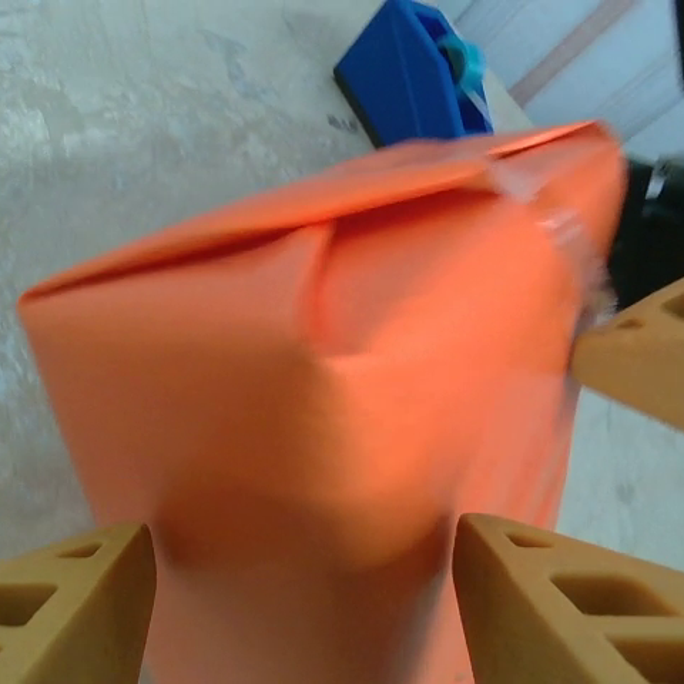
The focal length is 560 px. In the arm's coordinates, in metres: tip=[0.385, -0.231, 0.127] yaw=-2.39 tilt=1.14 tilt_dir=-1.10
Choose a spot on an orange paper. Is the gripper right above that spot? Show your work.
Orange paper: pixel (315, 371)
Going straight down, the gripper lands at: (299, 541)
Error right in the image ≈ -0.021 m (as if seen from straight overhead; perspective puts the point's pixel right of the landing spot)
Error up in the image ≈ 0.008 m
Image right, in the arm's axes = (cos(yaw), sin(yaw)) = (cos(-2.39), sin(-2.39)) = (-0.731, -0.683)
Image up, in the arm's axes = (-sin(yaw), cos(yaw)) = (0.683, -0.731)
Move = error right · image right + error up · image up = -0.021 · (-0.731, -0.683) + 0.008 · (0.683, -0.731) = (0.021, 0.008) m
Target = tip + move = (0.385, -0.231) + (0.021, 0.008) = (0.406, -0.223) m
Distance to move = √(0.021² + 0.008²) = 0.022 m
Lined up (within 0.02 m)? 0.022 ≥ 0.02, so no
